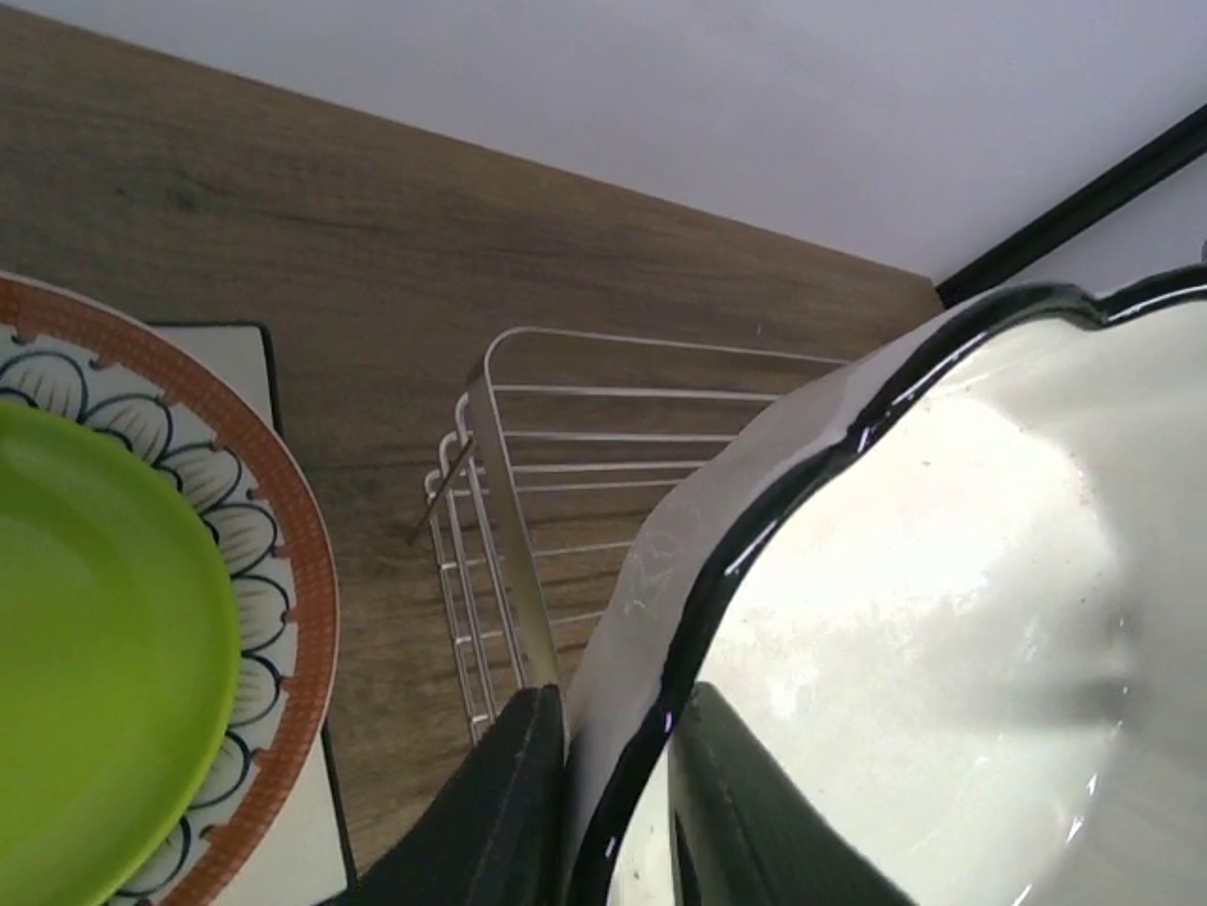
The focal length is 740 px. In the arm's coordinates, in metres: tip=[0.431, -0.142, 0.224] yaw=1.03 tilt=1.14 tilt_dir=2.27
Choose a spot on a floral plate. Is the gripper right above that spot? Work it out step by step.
Floral plate: pixel (82, 363)
Going straight down, the gripper lands at: (268, 862)
Offset right in the image ≈ -0.096 m
Offset up in the image ≈ 0.131 m
Image right, in the arm's axes = (cos(yaw), sin(yaw)) = (cos(1.03), sin(1.03)) = (0.515, 0.857)
Image up, in the arm's axes = (-sin(yaw), cos(yaw)) = (-0.857, 0.515)
Move = offset right × image right + offset up × image up = -0.096 × (0.515, 0.857) + 0.131 × (-0.857, 0.515) = (-0.162, -0.015) m
Goal = tip + move = (0.431, -0.142) + (-0.162, -0.015) = (0.269, -0.157) m
Length of the move = √((-0.162)² + (-0.015)²) = 0.163 m
Lined up (within 0.02 m)? 0.163 ≥ 0.02, so no
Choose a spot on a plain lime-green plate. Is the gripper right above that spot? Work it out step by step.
Plain lime-green plate: pixel (119, 621)
Going straight down, the gripper lands at: (268, 862)
Offset right in the image ≈ -0.060 m
Offset up in the image ≈ 0.057 m
Image right, in the arm's axes = (cos(yaw), sin(yaw)) = (cos(1.03), sin(1.03)) = (0.515, 0.857)
Image up, in the arm's axes = (-sin(yaw), cos(yaw)) = (-0.857, 0.515)
Move = offset right × image right + offset up × image up = -0.060 × (0.515, 0.857) + 0.057 × (-0.857, 0.515) = (-0.080, -0.022) m
Goal = tip + move = (0.431, -0.142) + (-0.080, -0.022) = (0.351, -0.164) m
Length of the move = √((-0.080)² + (-0.022)²) = 0.083 m
Lined up (within 0.02 m)? 0.083 ≥ 0.02, so no
